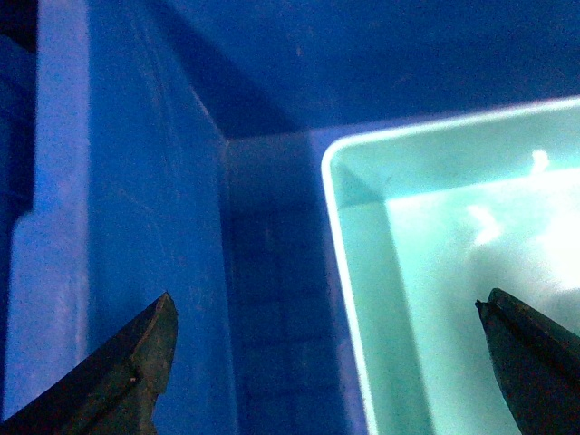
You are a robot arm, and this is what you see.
What's the distance to pixel (358, 24) from the camera position? Report lengths in inches. Answer in JSON.
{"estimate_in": 7.6}

the depth at pixel (561, 252)? Report lengths in inches. Answer in JSON.
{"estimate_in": 9.6}

Distance of pixel (358, 24) relative to pixel (530, 246)? Report lengths in inches. Answer in JSON.
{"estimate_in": 7.1}

Of pixel (38, 75) and pixel (217, 188), is the latter farther from the camera? Answer in JSON.
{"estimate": true}

Find out if pixel (303, 51) is farther than 20 inches from the camera
Answer in JSON.
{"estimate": false}

Given 2 inches, is pixel (55, 353) nearer the camera than that? Answer in JSON.
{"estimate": false}

What is the true 3D distance from pixel (38, 75) to pixel (303, 51)? Report lengths in inches. Answer in JSON.
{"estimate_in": 5.1}

Please tell me the depth of pixel (530, 246) as seen from the camera. Report lengths in inches. Answer in JSON.
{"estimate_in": 9.7}

